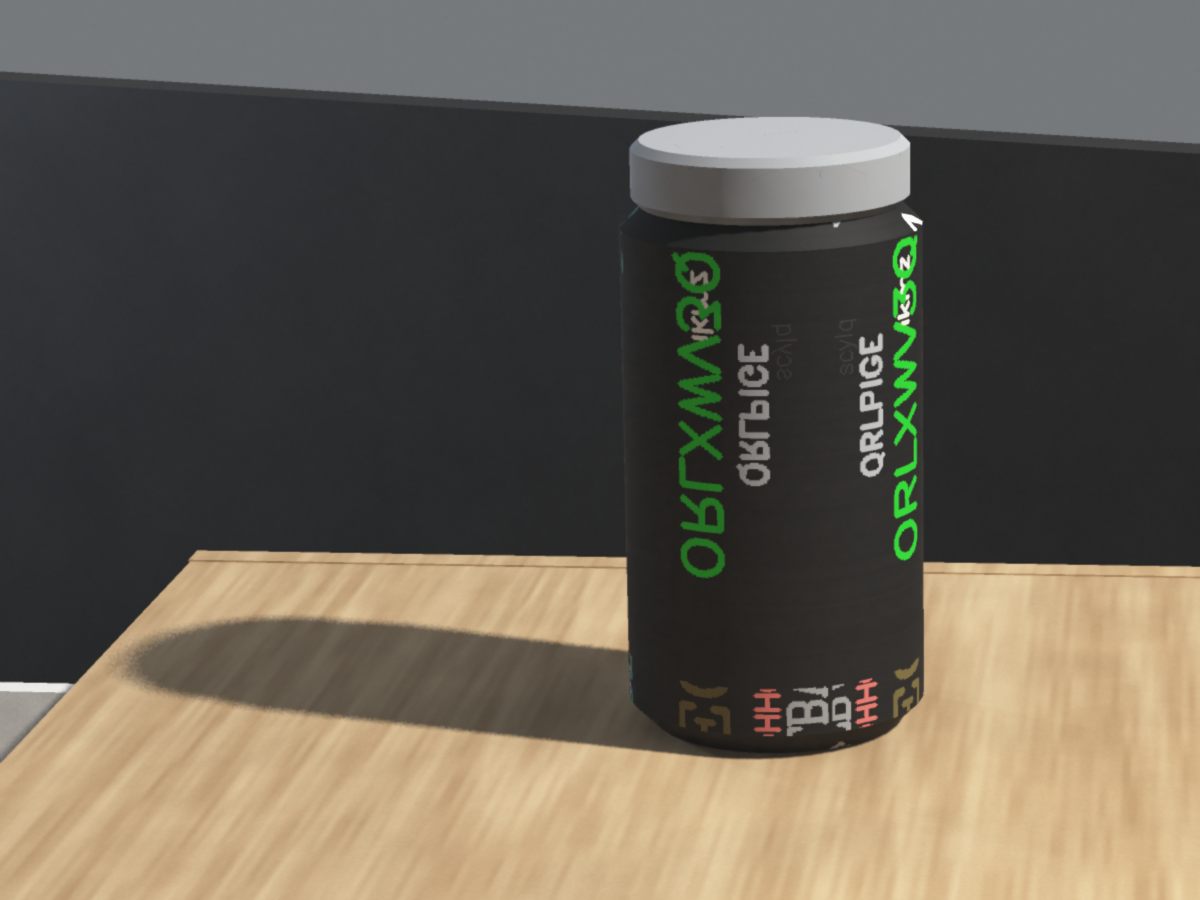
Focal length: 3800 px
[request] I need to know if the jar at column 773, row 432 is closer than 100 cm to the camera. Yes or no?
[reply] yes
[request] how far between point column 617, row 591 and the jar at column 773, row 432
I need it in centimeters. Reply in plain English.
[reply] The segment joining point column 617, row 591 and the jar at column 773, row 432 has a length of 16.8 cm.
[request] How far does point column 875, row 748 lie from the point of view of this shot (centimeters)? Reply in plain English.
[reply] The z-distance from the camera to point column 875, row 748 is 86.9 cm.
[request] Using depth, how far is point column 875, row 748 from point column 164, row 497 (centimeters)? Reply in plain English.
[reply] As the crow flies, point column 875, row 748 to point column 164, row 497 is 72.5 cm.
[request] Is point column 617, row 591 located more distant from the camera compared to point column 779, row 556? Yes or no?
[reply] yes
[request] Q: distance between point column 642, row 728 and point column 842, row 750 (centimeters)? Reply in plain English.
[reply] The direct distance between point column 642, row 728 and point column 842, row 750 works out to 5.0 cm.
